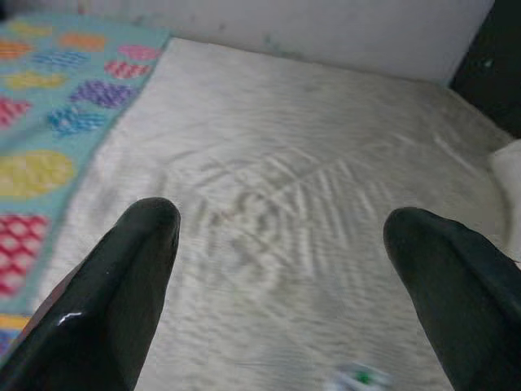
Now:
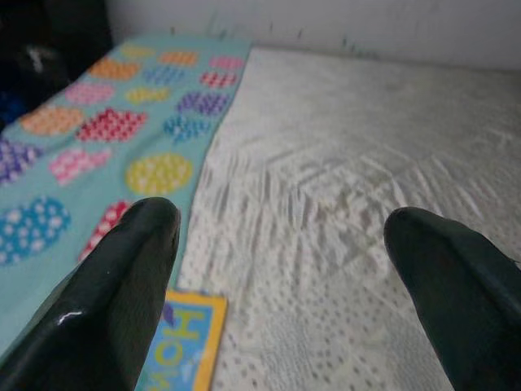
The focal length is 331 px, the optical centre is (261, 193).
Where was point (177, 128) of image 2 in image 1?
[64, 120]
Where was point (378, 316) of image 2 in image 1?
[258, 330]
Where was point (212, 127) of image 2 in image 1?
[108, 121]
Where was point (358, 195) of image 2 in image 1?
[258, 198]
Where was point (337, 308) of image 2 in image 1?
[215, 324]
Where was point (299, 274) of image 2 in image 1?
[181, 287]
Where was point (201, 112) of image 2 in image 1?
[98, 104]
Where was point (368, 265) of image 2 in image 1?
[256, 275]
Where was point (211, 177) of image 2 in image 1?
[97, 178]
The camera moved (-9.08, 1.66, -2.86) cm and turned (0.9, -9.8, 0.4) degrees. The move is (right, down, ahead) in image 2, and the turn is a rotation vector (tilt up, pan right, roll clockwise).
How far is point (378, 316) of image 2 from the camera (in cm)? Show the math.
Match in image 1: (258, 330)
Lens distortion: small
Corrected for the turn = (258, 330) rotated by (-0.9, 9.8, -0.4) degrees = (316, 338)
Parallax in x = 316 - 378 = -62 px
Pixels from centre = 316 - 261 = 55 px
Depth = (focal length * move right - pixels from centre * move ahead) / parallax = (331 * (-9.08) - 55 * (-2.86)) / (-62) = (-3005.48 - (-157.3)) / (-62) = -2848.18 / (-62) = 45.9 cm
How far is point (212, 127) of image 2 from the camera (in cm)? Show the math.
Match in image 1: (108, 121)
Lens distortion: small
Corrected for the turn = (108, 121) rotated by (-0.9, 9.8, -0.4) degrees = (172, 131)
Parallax in x = 172 - 212 = -40 px
Pixels from centre = 172 - 261 = -89 px
Depth = (focal length * move right - pixels from centre * move ahead) / parallax = (331 * (-9.08) - (-89) * (-2.86)) / (-40) = (-3005.48 - 254.54) / (-40) = -3260.02 / (-40) = 81.5 cm
